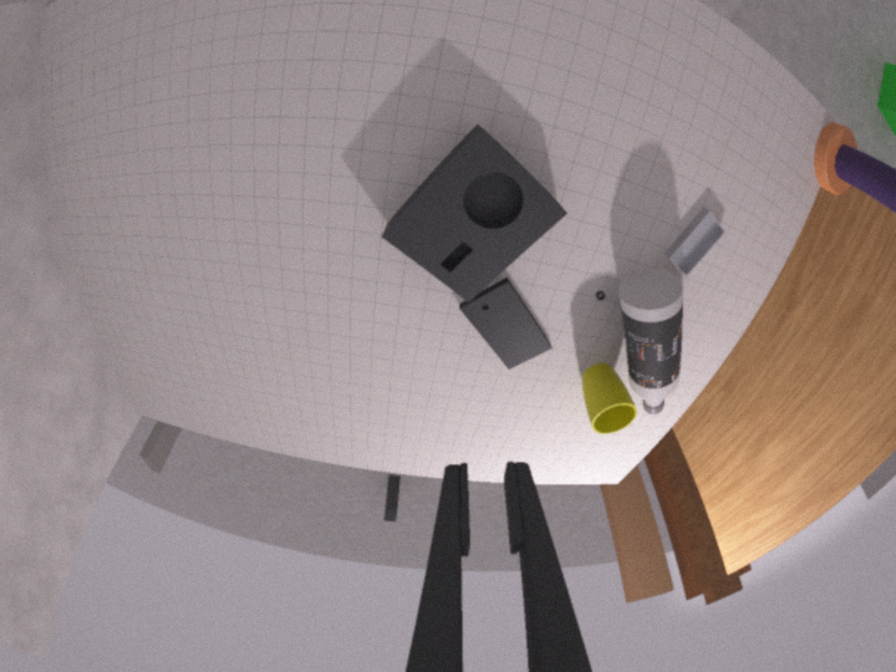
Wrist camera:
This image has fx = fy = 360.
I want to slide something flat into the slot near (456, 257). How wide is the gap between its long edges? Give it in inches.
0.5
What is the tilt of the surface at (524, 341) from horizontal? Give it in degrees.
0
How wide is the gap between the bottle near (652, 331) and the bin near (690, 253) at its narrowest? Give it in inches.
0.4
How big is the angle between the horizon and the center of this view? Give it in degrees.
51
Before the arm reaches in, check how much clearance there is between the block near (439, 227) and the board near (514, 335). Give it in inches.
0.6
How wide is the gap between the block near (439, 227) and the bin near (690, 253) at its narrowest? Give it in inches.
5.3
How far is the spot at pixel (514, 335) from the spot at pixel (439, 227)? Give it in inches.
6.0
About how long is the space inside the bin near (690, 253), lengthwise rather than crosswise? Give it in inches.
2.6
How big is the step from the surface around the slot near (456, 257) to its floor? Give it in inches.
0.6
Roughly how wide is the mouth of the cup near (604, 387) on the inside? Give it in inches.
2.0
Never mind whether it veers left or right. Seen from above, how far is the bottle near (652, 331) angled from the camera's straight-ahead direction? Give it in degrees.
24
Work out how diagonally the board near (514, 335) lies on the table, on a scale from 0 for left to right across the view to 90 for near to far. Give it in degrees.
55
